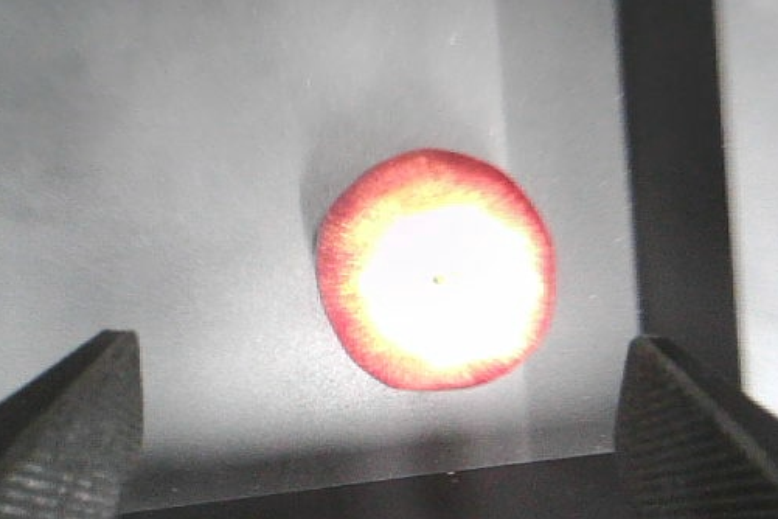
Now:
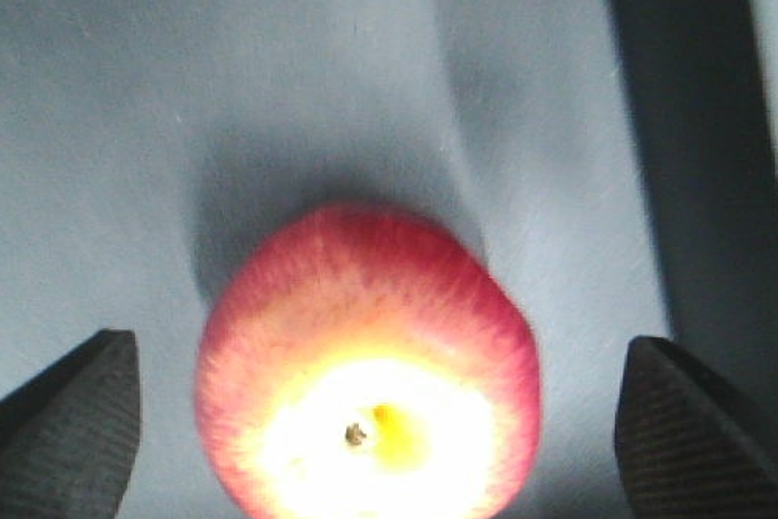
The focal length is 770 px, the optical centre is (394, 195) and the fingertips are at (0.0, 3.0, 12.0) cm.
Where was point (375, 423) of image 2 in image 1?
[451, 275]
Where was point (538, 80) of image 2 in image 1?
[564, 95]
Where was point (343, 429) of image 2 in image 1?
[432, 276]
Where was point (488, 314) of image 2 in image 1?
[531, 217]
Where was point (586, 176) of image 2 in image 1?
[591, 167]
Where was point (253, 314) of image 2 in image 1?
[378, 196]
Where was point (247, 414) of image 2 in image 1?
[369, 257]
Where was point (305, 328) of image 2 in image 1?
[414, 205]
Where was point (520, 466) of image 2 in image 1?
[541, 325]
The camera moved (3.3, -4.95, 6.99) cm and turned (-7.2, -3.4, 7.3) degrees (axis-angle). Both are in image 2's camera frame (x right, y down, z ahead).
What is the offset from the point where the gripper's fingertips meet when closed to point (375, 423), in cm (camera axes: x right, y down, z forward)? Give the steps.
Same point in image 1: (451, 275)
Lens distortion: small
With the camera's turn undone = (451, 275) rotated by (7.2, 3.4, -7.3) degrees = (500, 168)
Parallax in y = 168 − 423 = -255 px
Pixels from centre = 168 − 195 = -27 px
Depth = (focal length × move down − pixels from centre × move ahead) ÷ parallax = (770 × (-4.95) − (-27) × 6.99) ÷ (-255) = (-3811.5 − (-188.73)) ÷ (-255) = -3622.77 ÷ (-255) = 14.2 cm
Right of the camera = (x − centre x) × depth ÷ focal length = (375 − 394) × 14.2 ÷ 770 = -0.4 cm
Down from the camera = (y − centre y) × depth ÷ focal length = (423 − 195) × 14.2 ÷ 770 = 4.2 cm
From the fingertips = (right, down, depth) − fingertips = (-0.4, 4.2, 14.2) − (0.0, 3.0, 12.0) = (-0.4, 1.2, 2.2) cm
Would closing now pinch that exact spot? no
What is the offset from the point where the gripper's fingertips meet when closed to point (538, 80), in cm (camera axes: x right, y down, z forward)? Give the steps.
Same point in image 1: (564, 95)
Lens distortion: small
With the camera's turn undone = (564, 95) rotated by (7.2, 3.4, -7.3) degrees = (597, -33)
Parallax in y = -33 − 80 = -113 px
Pixels from centre = -33 − 195 = -228 px
Depth = (focal length × move down − pixels from centre × move ahead) ÷ parallax = (770 × (-4.95) − (-228) × 6.99) ÷ (-113) = (-3811.5 − (-1593.72)) ÷ (-113) = -2217.78 ÷ (-113) = 19.6 cm
Right of the camera = (x − centre x) × depth ÷ focal length = (538 − 394) × 19.6 ÷ 770 = 3.7 cm
Down from the camera = (y − centre y) × depth ÷ focal length = (80 − 195) × 19.6 ÷ 770 = -2.9 cm
From the fingertips = (right, down, depth) − fingertips = (3.7, -2.9, 19.6) − (0.0, 3.0, 12.0) = (3.7, -5.9, 7.6) cm
Would closing now pinch that exact spot? no
